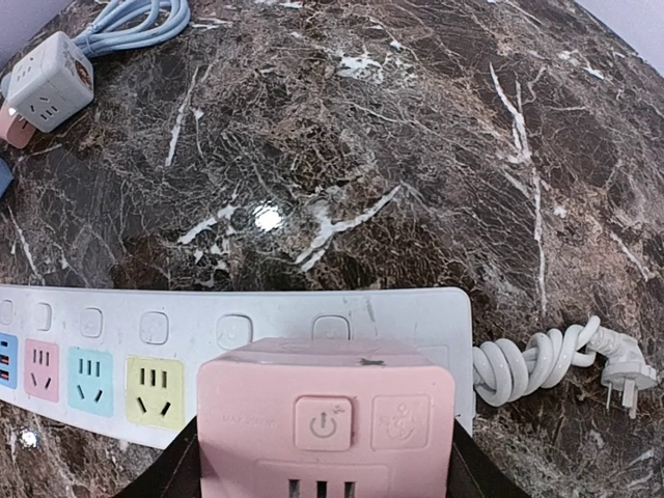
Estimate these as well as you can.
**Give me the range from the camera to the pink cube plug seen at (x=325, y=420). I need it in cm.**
The depth is 6.9 cm.

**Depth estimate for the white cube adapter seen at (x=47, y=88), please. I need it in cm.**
Looks like 19.6 cm.

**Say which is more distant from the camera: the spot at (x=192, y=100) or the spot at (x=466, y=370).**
The spot at (x=192, y=100), I'd say.

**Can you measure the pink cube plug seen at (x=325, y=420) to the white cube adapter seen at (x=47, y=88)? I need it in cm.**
My estimate is 29.3 cm.

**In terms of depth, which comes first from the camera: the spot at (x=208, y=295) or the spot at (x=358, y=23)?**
The spot at (x=208, y=295) is in front.

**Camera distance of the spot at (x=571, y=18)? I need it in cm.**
21.7 cm from the camera.

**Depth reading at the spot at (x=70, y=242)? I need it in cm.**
20.5 cm from the camera.

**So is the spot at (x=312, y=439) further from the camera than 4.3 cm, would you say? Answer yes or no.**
Yes.

